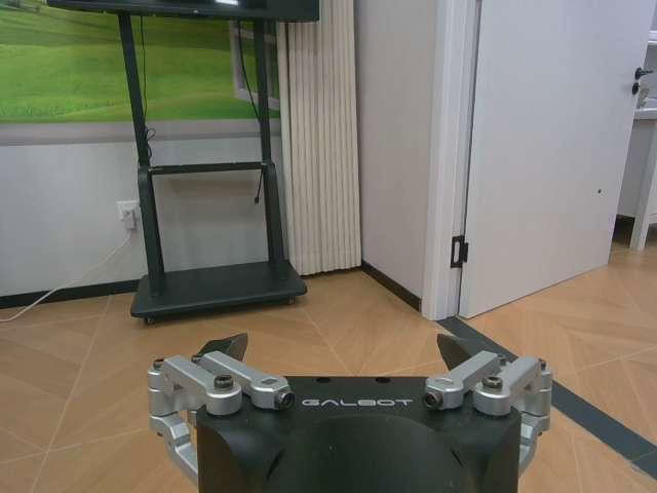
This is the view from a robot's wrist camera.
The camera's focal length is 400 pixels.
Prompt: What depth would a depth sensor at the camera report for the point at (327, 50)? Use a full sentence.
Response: The point at (327, 50) is at a depth of 176 cm.

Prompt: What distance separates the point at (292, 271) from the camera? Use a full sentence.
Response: The distance between the lens and the point at (292, 271) is 187 cm.

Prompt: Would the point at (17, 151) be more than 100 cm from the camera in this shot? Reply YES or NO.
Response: YES

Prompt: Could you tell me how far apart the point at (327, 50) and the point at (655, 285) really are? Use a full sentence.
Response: From the point at (327, 50) to the point at (655, 285) it is 186 cm.

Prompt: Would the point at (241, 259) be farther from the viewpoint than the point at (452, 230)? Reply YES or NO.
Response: YES

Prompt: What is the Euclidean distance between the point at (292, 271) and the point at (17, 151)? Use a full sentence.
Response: The distance of the point at (292, 271) from the point at (17, 151) is about 123 cm.

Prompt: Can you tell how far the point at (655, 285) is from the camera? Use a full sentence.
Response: The distance from the camera to the point at (655, 285) is 185 cm.

